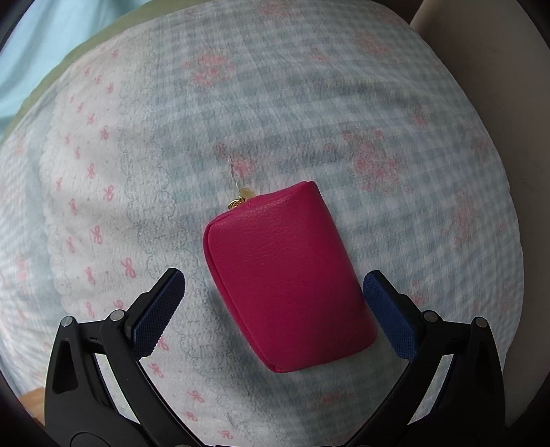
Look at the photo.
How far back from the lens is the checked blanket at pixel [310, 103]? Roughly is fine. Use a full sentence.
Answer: Along the camera's viewing axis, the checked blanket at pixel [310, 103] is 139 millimetres out.
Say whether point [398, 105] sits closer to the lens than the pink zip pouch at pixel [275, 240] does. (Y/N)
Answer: N.
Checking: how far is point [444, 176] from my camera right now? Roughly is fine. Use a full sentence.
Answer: From the lens, point [444, 176] is about 140 millimetres away.
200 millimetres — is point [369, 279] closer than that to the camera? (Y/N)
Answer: Y.
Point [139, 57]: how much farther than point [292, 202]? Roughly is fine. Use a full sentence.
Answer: The range offset of point [139, 57] beyond point [292, 202] is 41 millimetres.
